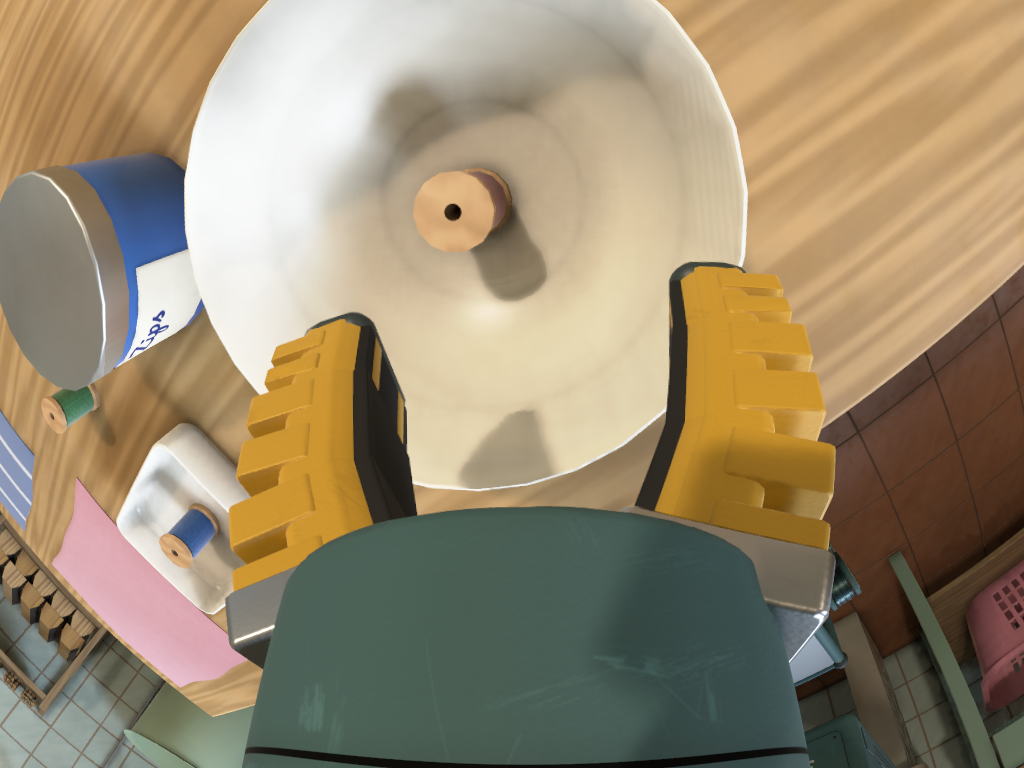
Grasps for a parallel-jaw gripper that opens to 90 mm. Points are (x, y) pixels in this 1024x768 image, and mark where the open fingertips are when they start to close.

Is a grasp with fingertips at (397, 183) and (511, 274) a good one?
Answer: Yes

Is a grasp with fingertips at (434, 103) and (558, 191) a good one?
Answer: No

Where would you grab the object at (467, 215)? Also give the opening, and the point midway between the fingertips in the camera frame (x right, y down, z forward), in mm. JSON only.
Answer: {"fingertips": [[447, 149], [495, 260]], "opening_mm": 54, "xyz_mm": [-17, -78, 215]}

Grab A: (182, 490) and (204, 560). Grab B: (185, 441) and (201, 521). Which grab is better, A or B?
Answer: A

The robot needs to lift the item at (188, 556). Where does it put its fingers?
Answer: [[173, 505], [220, 551]]

